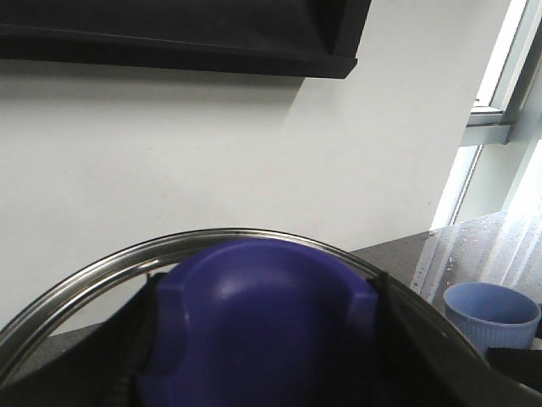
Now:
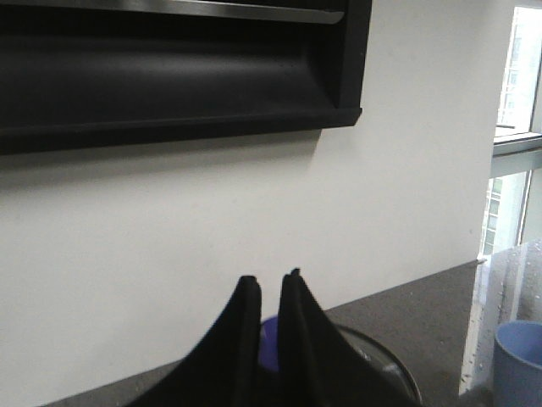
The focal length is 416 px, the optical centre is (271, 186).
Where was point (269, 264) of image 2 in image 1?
[226, 220]
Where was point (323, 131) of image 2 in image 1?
[306, 79]
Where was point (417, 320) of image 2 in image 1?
hidden
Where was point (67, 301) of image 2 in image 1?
out of view
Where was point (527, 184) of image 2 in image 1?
[474, 158]
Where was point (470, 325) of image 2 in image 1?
hidden
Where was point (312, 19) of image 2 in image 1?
out of view
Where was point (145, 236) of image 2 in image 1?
[84, 177]
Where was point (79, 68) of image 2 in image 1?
out of view
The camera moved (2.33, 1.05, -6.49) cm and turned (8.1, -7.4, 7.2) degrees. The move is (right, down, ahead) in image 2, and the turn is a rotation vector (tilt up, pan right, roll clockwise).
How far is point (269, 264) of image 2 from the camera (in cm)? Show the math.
Same point in image 1: (226, 220)
Lens distortion: small
Without the rotation = (226, 220) rotated by (-8.1, 7.4, -7.2) degrees = (288, 282)
Shift in x = 288 - 269 = 19 px
Pixels from centre = 288 - 271 = 17 px
Depth = (focal length * move right - pixels from centre * move ahead) / shift = (416 * 2.33 - 17 * (-6.49)) / 19 = (969.28 - (-110.33)) / 19 = 1079.61 / 19 = 56.8 cm
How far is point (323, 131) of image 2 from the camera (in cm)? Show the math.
Same point in image 1: (306, 79)
Lens distortion: small
Without the rotation = (306, 79) rotated by (-8.1, 7.4, -7.2) degrees = (349, 132)
Shift in x = 349 - 323 = 26 px
Pixels from centre = 349 - 271 = 78 px
Depth = (focal length * move right - pixels from centre * move ahead) / shift = (416 * 2.33 - 78 * (-6.49)) / 26 = (969.28 - (-506.22)) / 26 = 1475.5 / 26 = 56.8 cm
